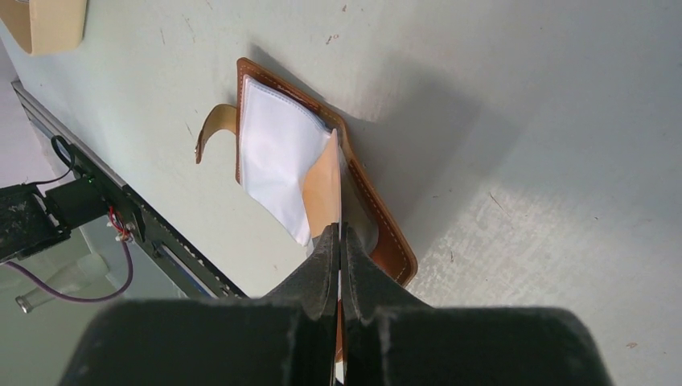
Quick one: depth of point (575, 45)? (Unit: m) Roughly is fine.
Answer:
Around 0.11 m.
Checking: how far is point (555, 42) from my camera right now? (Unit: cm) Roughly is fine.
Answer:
Around 11 cm.
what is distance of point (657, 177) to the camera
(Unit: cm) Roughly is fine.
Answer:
Around 11 cm.
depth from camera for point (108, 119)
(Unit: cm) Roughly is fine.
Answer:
Around 39 cm.
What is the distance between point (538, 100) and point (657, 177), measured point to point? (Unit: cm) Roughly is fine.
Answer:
Around 4 cm.
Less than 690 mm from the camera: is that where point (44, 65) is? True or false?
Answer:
True.
